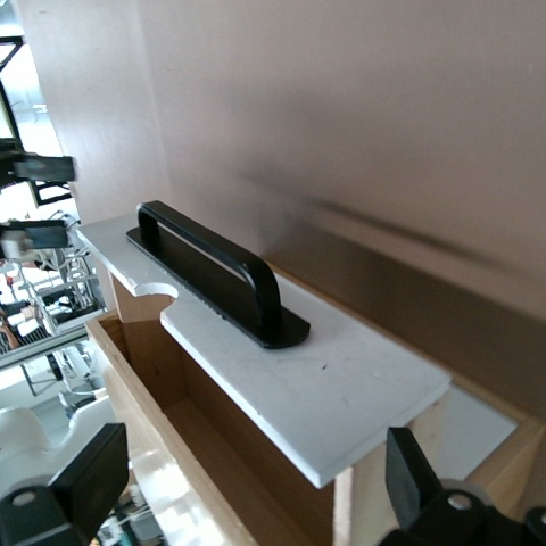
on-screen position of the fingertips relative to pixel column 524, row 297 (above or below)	below
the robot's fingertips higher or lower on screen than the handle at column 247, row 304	lower
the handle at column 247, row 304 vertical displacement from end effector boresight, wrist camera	up 3.4 cm
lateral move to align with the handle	left 1.1 cm
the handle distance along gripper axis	8.2 cm
